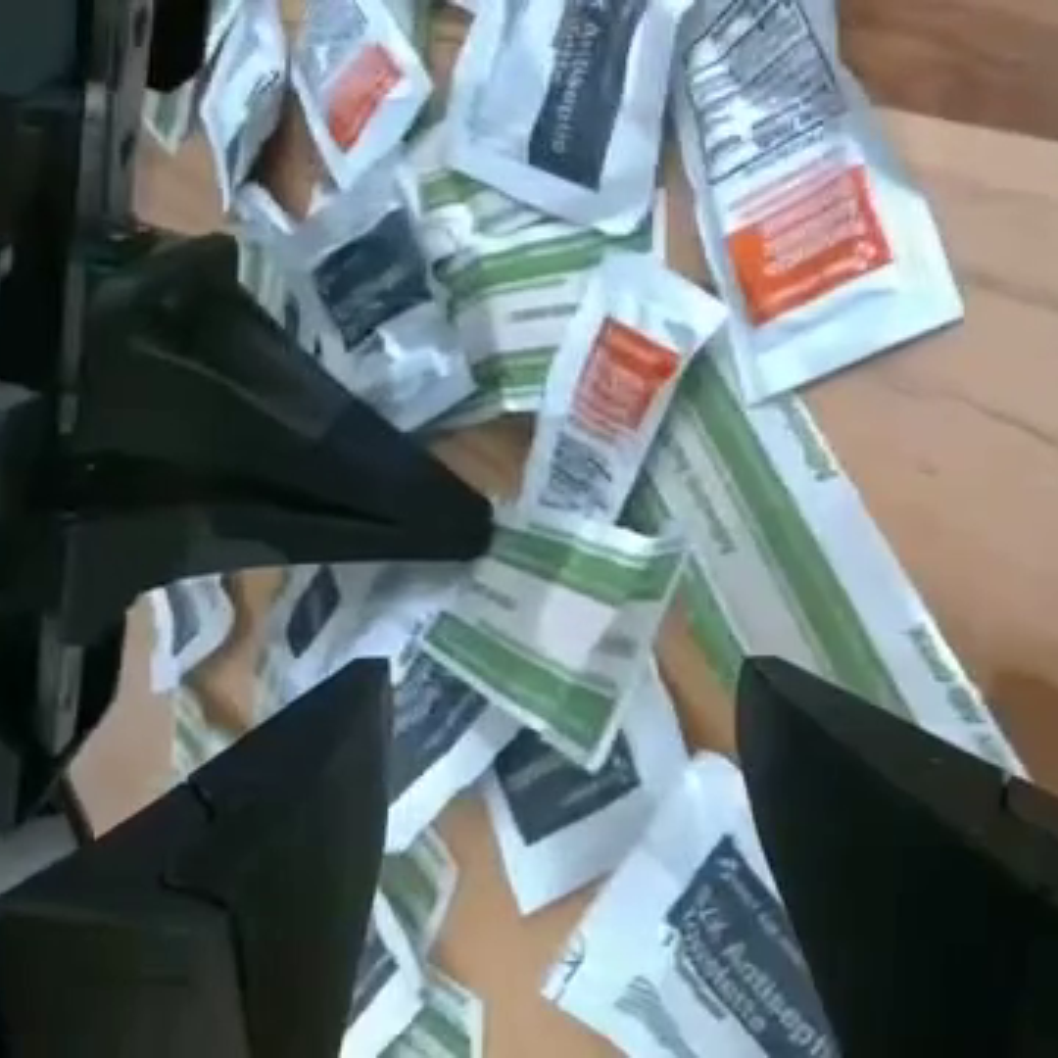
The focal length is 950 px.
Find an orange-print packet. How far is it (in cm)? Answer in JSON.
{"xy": [818, 233], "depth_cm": 13.2}
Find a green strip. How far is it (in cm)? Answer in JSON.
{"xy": [565, 703], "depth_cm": 16.4}
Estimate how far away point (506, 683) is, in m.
0.174
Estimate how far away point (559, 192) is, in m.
0.168
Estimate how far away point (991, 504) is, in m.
0.116
